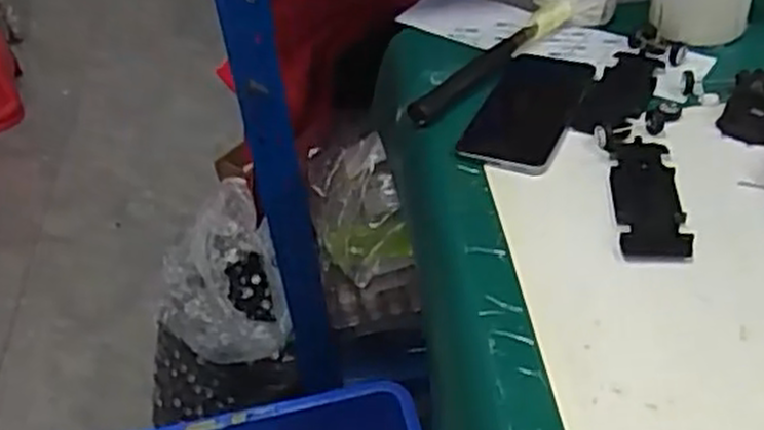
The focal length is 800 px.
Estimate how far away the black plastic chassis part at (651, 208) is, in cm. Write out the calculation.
Edges: (639, 140), (660, 261)
Real size ≈ 8.9 cm
Size in pixels = √((660 − 639)² + (261 − 140)²) = 123 px
Distance = focal length × real size ÷ size in pixels = 800 × 8.9 ÷ 123 = 57.9 cm
